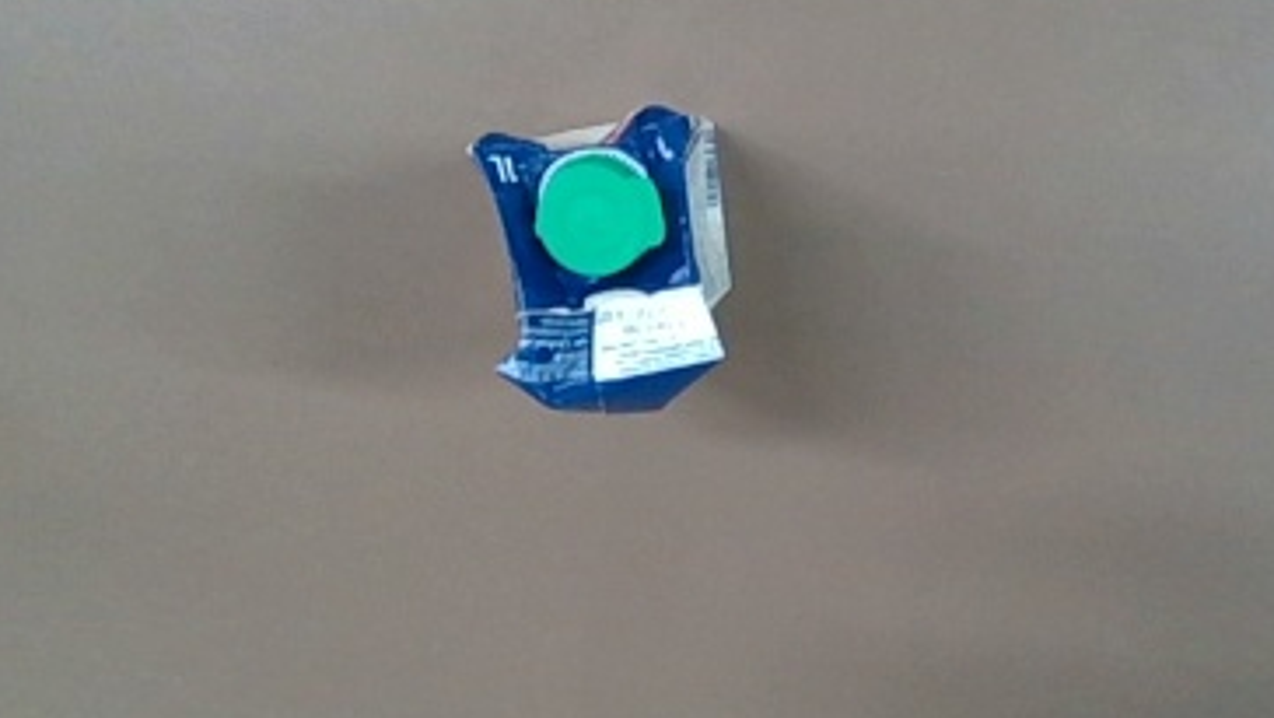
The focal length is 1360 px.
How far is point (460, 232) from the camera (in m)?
0.556
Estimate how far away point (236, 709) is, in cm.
59.1
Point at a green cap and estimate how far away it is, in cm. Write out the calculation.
Location: (600, 215)
Endpoints: (568, 154), (624, 267)
Size in the image = sqrt((624 - 568)**2 + (267 - 154)**2) = 126 px
Actual size ~ 3.2 cm
Depth = focal length * actual size / size in the image = 1360 * 3.2 / 126 = 34.5 cm
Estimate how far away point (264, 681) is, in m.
0.588
